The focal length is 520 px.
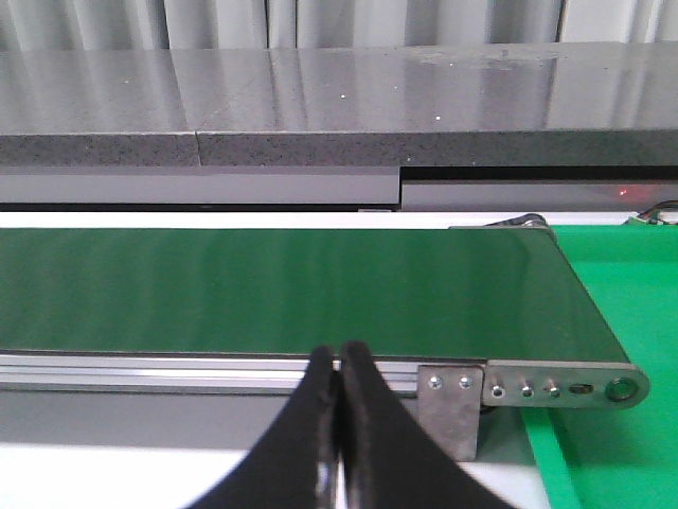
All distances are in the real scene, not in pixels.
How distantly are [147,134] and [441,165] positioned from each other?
31.7 centimetres

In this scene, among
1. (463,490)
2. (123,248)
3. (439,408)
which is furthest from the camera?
(123,248)

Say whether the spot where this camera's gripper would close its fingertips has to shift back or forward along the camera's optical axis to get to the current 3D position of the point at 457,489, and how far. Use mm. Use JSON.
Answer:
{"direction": "back", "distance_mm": 53}

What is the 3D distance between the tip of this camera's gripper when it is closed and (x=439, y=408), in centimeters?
18.8

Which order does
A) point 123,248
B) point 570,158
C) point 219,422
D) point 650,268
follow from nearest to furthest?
point 219,422 → point 123,248 → point 650,268 → point 570,158

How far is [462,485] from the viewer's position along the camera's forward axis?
0.07 m

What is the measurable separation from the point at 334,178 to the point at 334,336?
321 mm

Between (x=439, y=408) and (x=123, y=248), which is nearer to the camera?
(x=439, y=408)

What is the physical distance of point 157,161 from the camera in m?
0.58

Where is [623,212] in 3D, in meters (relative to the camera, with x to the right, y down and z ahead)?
(0.318, -0.033, 0.581)

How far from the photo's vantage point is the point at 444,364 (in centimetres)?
27.6

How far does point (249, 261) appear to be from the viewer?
37.2cm

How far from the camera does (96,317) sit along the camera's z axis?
0.32m

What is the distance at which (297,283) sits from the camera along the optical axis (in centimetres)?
34.4

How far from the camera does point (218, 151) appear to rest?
22.30 inches

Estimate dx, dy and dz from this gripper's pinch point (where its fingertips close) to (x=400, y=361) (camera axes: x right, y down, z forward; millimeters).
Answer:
(32, 31, 162)

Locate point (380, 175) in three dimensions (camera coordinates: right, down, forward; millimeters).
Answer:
(51, -75, 586)

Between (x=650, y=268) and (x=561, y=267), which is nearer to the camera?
(x=561, y=267)

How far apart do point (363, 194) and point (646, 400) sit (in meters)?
0.35

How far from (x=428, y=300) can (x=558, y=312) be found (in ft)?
0.25

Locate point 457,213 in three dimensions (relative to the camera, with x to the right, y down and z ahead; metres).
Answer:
(0.138, -0.033, 0.595)

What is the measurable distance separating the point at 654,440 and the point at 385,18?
3.102 ft

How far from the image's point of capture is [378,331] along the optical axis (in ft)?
0.98

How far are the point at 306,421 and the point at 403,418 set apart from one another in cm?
1.5

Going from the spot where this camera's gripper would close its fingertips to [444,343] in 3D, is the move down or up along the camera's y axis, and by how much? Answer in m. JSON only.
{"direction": "down", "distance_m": 0.023}

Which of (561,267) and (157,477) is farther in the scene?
(561,267)

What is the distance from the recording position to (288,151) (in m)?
0.56
